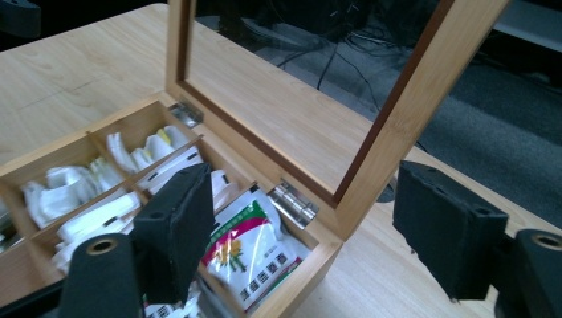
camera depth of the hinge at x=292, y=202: 21.7 cm
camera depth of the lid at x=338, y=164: 21.1 cm
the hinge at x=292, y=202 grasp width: 2.0 cm
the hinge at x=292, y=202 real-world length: 3.6 cm
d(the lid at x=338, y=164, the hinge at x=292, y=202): 4.4 cm
